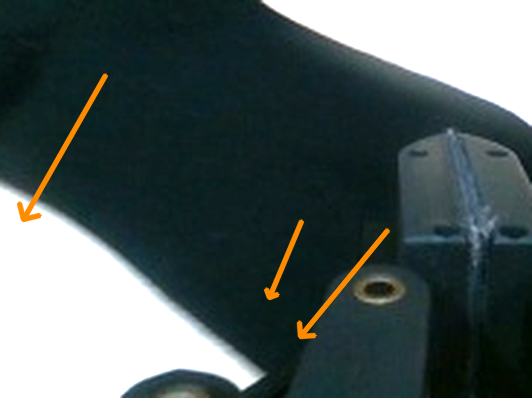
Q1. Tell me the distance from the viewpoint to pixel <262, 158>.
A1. roughly 154 mm

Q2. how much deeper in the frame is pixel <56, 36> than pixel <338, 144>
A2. roughly 38 mm

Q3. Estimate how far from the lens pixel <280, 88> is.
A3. roughly 164 mm

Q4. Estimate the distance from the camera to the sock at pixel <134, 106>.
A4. roughly 173 mm

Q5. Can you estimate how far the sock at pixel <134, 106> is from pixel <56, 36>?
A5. roughly 35 mm

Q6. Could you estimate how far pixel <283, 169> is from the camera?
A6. roughly 150 mm

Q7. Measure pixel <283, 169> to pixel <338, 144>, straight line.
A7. roughly 14 mm

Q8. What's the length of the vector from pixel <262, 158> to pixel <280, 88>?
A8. roughly 22 mm

